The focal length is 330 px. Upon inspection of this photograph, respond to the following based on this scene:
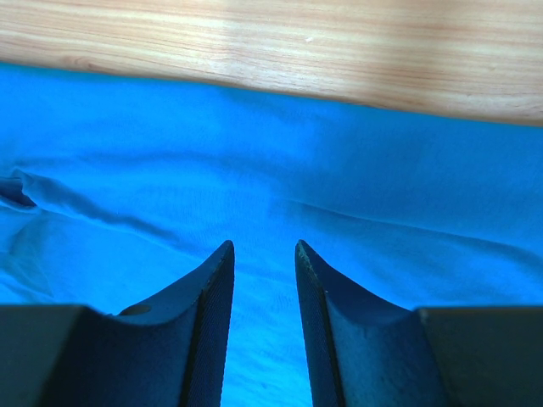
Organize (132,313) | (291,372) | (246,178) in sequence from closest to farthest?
(132,313)
(246,178)
(291,372)

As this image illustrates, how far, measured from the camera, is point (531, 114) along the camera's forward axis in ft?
0.365

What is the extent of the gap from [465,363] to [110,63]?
18.8 cm

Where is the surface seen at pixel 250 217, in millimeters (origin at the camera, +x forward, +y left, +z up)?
(174, 9, -8)

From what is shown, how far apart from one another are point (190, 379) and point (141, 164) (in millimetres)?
142

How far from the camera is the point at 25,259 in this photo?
0.289 m

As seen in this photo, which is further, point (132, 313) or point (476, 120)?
point (476, 120)

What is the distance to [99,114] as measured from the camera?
0.178m

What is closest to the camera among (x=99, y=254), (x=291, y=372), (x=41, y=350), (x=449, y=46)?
(x=41, y=350)

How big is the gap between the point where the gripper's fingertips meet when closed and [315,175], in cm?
3.9

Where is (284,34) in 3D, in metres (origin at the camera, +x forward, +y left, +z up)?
(0.129, -0.007, 0.066)

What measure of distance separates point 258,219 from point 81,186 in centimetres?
12.1

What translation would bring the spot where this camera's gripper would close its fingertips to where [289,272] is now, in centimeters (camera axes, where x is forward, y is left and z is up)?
(3.2, -1.3, -1.9)

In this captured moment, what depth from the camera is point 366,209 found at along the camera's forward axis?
14.8cm

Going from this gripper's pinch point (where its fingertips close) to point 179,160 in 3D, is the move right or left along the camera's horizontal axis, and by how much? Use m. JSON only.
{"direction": "left", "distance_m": 0.046}

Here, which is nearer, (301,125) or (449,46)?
(449,46)

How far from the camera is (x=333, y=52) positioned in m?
0.126

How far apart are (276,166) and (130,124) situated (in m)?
0.084

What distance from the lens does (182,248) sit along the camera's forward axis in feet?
0.666

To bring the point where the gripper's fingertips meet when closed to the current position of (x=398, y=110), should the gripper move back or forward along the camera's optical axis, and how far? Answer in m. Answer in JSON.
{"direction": "back", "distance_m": 0.023}

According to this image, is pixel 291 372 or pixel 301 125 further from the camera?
pixel 291 372

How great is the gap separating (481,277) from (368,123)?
84 mm

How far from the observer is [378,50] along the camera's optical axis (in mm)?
120

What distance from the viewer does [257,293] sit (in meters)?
0.199

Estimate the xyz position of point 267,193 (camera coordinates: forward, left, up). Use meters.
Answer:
(0.163, 0.000, 0.004)

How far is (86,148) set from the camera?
19.4 cm
